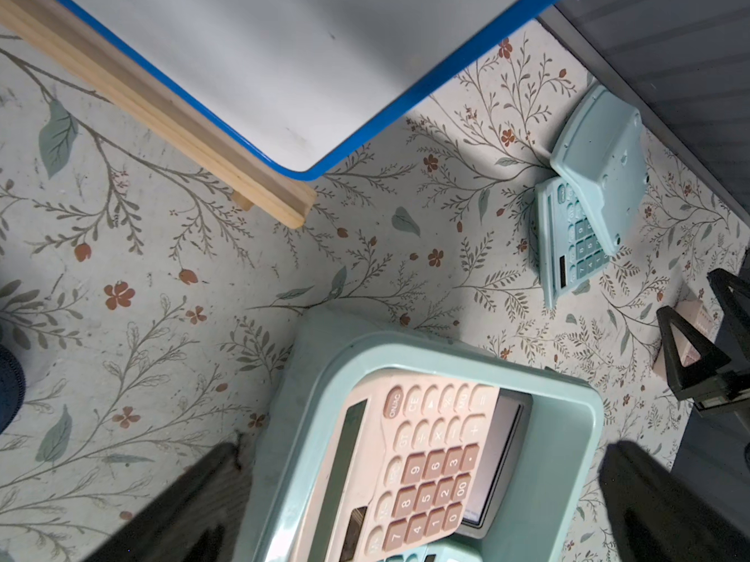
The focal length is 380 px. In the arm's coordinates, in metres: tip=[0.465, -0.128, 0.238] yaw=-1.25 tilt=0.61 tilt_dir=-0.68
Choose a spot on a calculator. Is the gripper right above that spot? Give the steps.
Calculator: at (575, 258)
Spot straight below the gripper: (273, 280)
Gap right in the image ≈ 0.302 m
Gap up in the image ≈ -0.010 m (measured in the arm's xy plane; from this camera angle, the point appears above the landing spot)
Image right, in the arm's axes = (cos(yaw), sin(yaw)) = (cos(-1.25), sin(-1.25)) = (0.315, -0.949)
Image up, in the arm's axes = (-sin(yaw), cos(yaw)) = (0.949, 0.315)
Move = gap right * image right + gap up * image up = 0.302 * (0.315, -0.949) + (-0.010) * (0.949, 0.315) = (0.086, -0.290) m
Goal = tip + move = (0.465, -0.128) + (0.086, -0.290) = (0.551, -0.418) m
Distance to move = sqrt(0.086^2 + (-0.290)^2) = 0.302 m
Lined up (within 0.02 m)? 0.302 >= 0.02, so no
